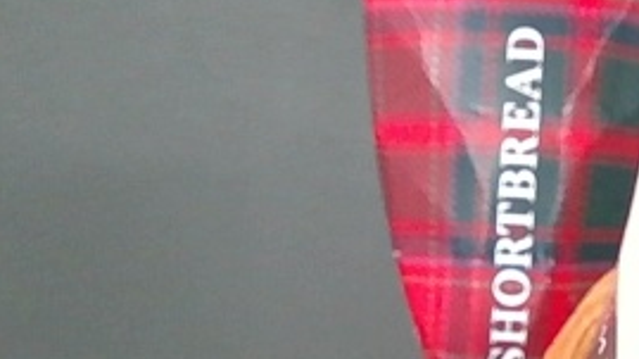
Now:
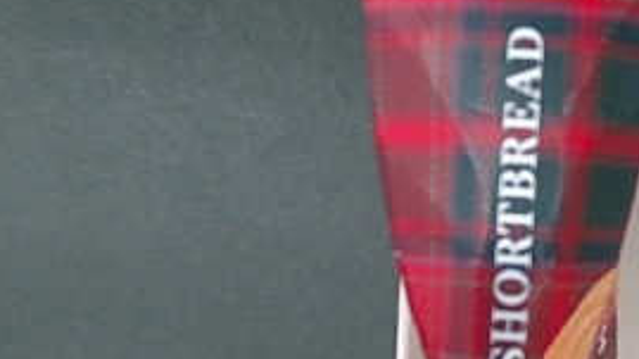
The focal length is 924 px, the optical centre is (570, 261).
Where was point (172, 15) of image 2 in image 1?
out of view
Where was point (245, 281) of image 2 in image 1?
hidden
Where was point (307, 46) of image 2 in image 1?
out of view
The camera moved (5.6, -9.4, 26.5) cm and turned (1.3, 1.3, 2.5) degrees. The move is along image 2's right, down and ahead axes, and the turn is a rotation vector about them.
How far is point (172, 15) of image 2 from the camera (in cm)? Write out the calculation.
In image 1: out of view, so can't triangulate
Depth ≈ 26.5 cm
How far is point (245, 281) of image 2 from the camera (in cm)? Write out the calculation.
In image 1: hidden, so can't triangulate
Depth ≈ 27.1 cm
